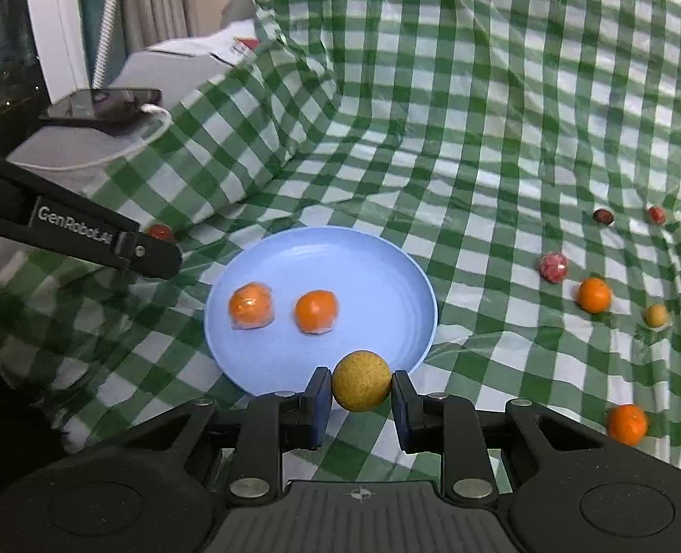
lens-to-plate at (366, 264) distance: 376 millimetres
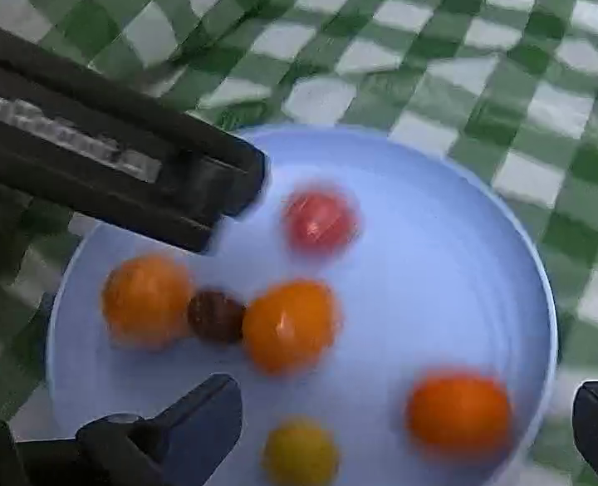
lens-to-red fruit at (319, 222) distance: 265 millimetres
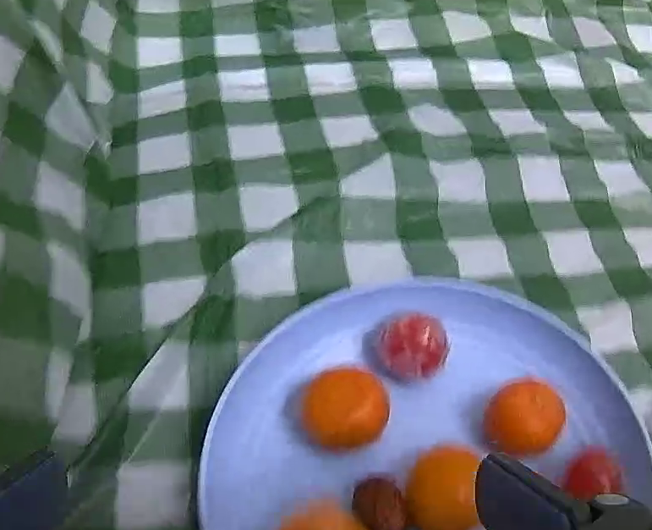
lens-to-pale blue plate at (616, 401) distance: 270 millimetres
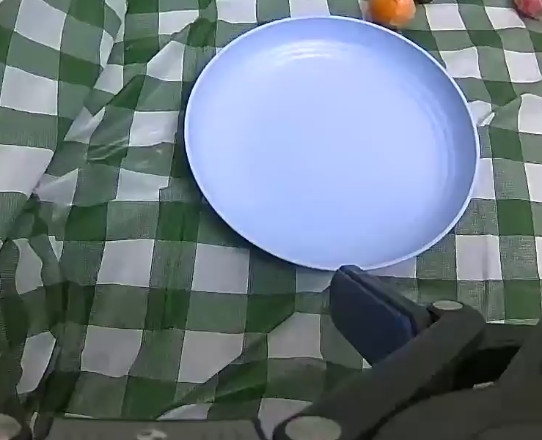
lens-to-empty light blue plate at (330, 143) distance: 373 millimetres
